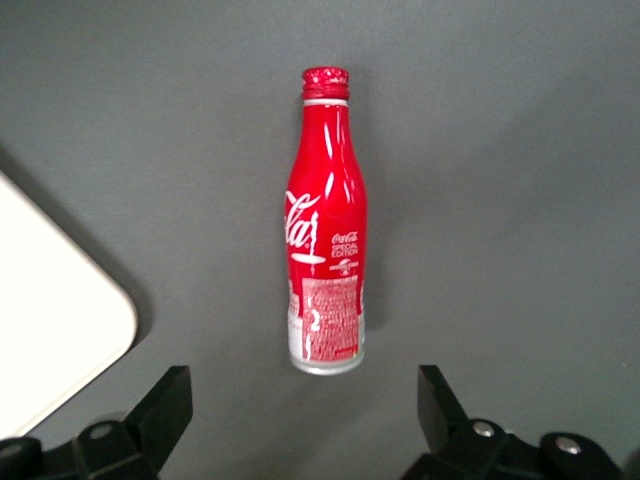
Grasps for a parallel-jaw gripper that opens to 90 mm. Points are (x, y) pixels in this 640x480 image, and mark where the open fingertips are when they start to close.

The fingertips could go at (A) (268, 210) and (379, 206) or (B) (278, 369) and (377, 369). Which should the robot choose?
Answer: A

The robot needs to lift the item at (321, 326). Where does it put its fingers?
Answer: [[269, 224], [379, 222]]

